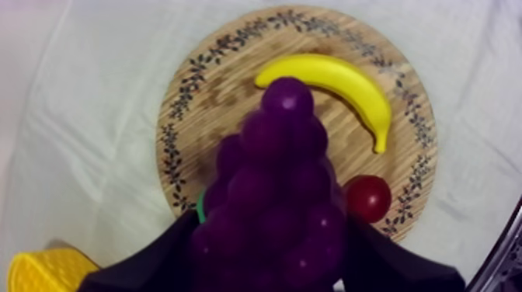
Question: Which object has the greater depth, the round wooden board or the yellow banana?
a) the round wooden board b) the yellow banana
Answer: a)

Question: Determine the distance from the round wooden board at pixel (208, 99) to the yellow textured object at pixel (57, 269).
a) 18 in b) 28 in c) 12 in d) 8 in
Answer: c)

